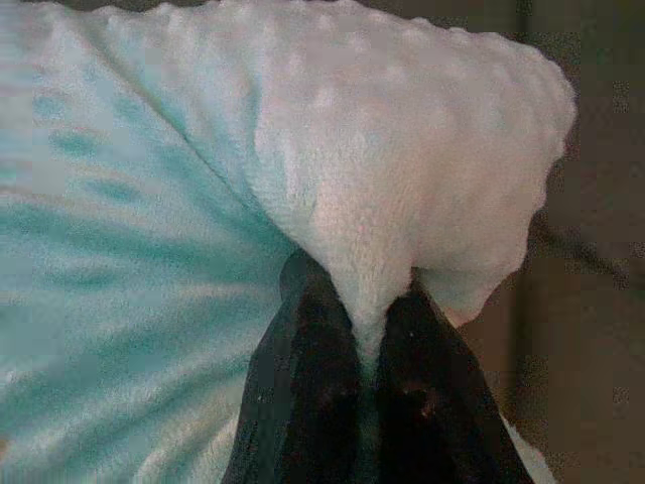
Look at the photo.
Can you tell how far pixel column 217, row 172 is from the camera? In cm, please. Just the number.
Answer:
9.9
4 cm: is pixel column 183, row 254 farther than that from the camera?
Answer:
Yes
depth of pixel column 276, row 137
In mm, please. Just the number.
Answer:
87
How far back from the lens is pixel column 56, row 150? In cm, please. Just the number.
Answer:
10.5
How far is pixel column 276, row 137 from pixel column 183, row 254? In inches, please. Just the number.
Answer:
1.4
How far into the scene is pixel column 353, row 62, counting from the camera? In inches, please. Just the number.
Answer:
4.0
